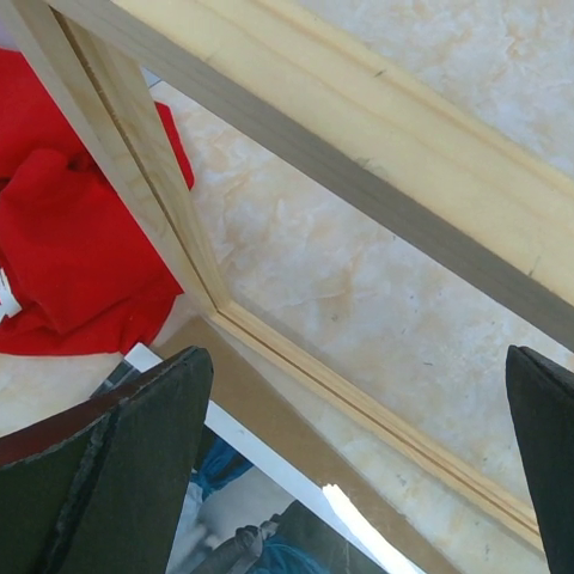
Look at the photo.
> Ignoring left-right and up-down, how far ahead of the fingers along the tool axis is the red cloth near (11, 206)?
6.2 inches.
> side-to-side offset of the red cloth from fingertips
Left: 8.3 inches.
